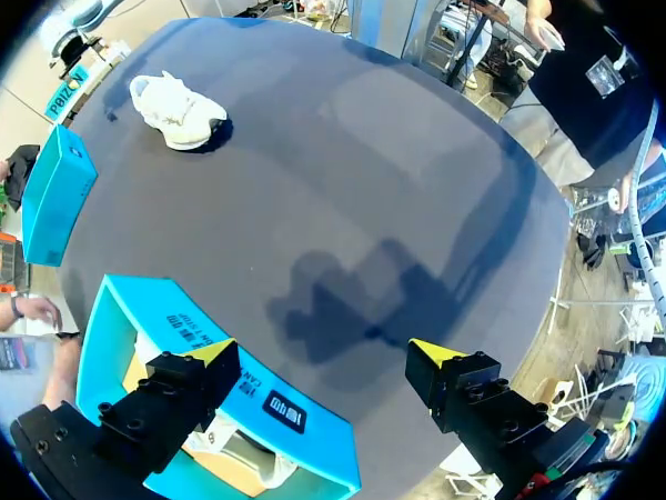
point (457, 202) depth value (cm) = 33.9
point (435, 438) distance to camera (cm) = 28.0
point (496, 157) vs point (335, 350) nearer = point (335, 350)
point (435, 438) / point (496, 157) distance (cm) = 53.4
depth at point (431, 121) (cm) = 36.2
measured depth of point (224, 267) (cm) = 31.8
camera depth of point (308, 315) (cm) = 31.1
